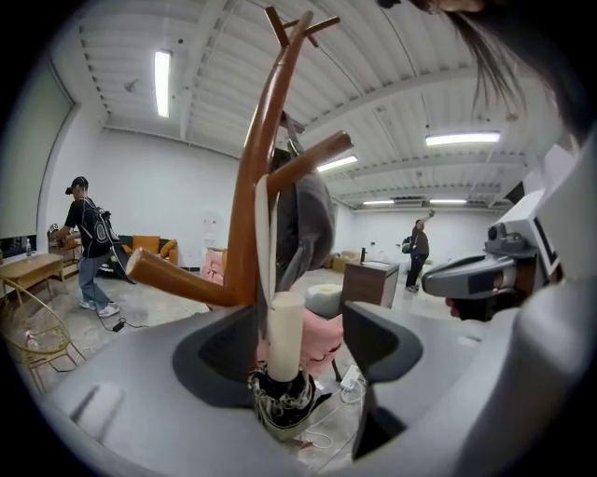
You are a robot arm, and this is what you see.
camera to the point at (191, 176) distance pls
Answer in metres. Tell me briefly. From where the picture was taken, the point at (191, 176) is about 2.297m away.
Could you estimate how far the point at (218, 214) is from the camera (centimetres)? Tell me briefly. The range from the camera to the point at (218, 214) is 273.3cm.
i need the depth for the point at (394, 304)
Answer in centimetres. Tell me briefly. The distance from the camera to the point at (394, 304) is 198.9cm.
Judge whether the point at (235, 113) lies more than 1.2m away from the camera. Yes
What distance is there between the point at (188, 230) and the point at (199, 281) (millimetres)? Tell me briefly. A string stretched from the point at (188, 230) to the point at (199, 281) would measure 3124mm.
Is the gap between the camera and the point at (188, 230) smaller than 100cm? No
